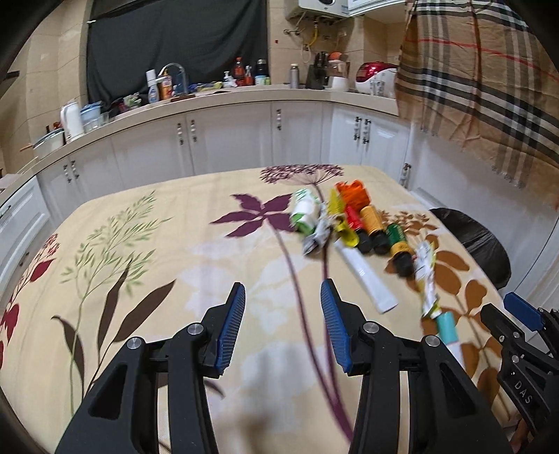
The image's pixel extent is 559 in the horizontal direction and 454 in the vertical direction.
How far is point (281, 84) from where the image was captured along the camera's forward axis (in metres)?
1.33

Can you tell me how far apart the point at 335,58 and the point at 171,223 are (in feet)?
5.22

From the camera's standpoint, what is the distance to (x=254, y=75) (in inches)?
50.94

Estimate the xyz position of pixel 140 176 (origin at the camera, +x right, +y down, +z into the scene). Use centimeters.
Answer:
(-76.8, -31.4, 94.9)

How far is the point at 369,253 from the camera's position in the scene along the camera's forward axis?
22.9 cm

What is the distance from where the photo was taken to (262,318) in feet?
0.56

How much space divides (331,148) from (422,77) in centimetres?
78.0

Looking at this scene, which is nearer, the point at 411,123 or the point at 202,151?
the point at 411,123

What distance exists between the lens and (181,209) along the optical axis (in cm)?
31.3

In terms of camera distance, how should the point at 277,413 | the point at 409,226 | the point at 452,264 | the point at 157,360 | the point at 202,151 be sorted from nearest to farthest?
the point at 157,360
the point at 277,413
the point at 452,264
the point at 409,226
the point at 202,151

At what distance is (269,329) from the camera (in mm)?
163

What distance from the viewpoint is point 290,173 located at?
404 millimetres

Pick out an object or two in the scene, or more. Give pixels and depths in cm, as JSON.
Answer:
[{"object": "table", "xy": [147, 251], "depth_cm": 23.3}]

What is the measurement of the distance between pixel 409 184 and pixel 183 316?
31.58 inches

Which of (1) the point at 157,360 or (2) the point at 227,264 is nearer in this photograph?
(1) the point at 157,360

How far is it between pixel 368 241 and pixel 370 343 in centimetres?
16.5

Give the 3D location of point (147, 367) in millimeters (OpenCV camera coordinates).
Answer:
(-51, 50, 57)

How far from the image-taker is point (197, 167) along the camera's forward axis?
104.3 cm
